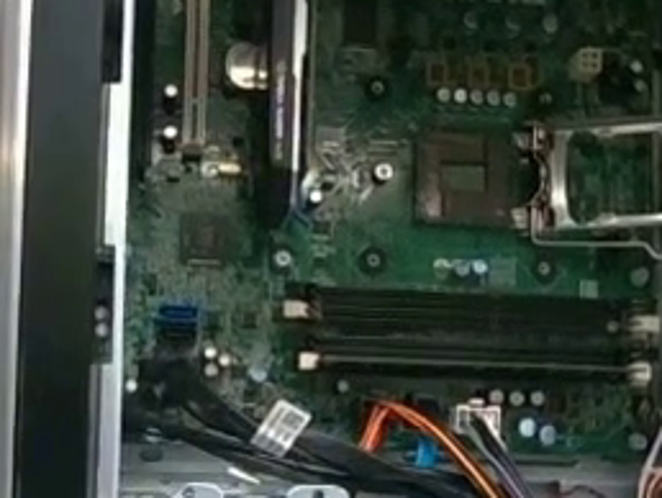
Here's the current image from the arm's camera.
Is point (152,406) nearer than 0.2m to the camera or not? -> No
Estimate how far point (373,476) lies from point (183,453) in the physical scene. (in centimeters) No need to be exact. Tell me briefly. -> Point (183,453) and point (373,476) are 9cm apart.
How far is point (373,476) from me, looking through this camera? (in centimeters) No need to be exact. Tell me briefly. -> From the viewpoint of this photo, point (373,476) is 36cm away.
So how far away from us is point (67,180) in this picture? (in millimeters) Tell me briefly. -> The camera is separated from point (67,180) by 266mm.
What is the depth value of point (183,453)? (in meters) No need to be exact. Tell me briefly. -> From the viewpoint of this photo, point (183,453) is 0.40m away.
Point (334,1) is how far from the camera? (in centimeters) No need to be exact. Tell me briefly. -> From the lens, point (334,1) is about 46cm away.
